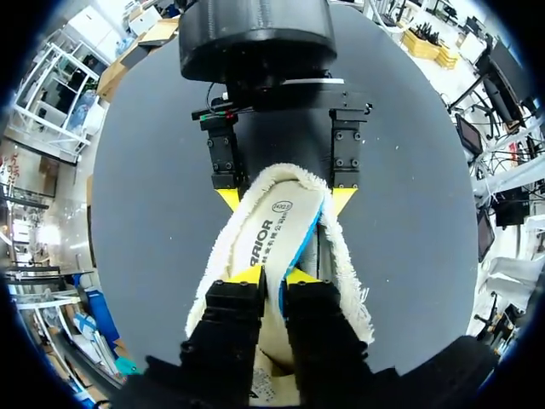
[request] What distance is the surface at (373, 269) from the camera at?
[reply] Its depth is about 15 cm.
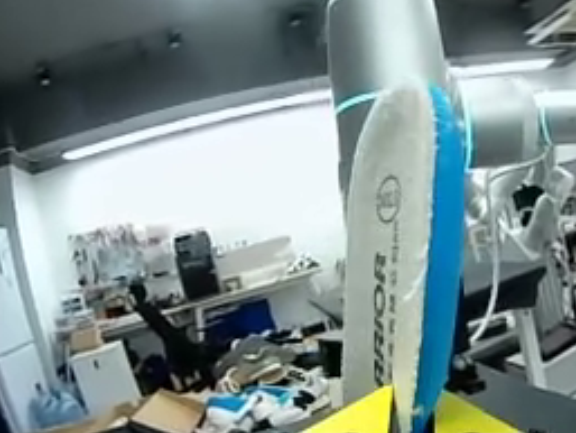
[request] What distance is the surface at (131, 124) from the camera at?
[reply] Its depth is about 466 cm.
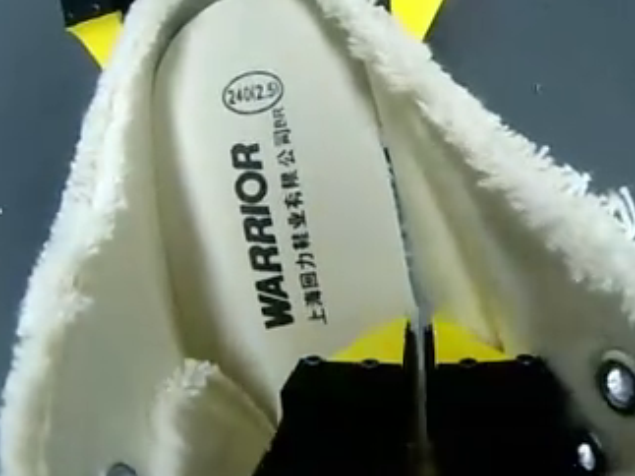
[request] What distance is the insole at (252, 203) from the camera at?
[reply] Its depth is about 11 cm.
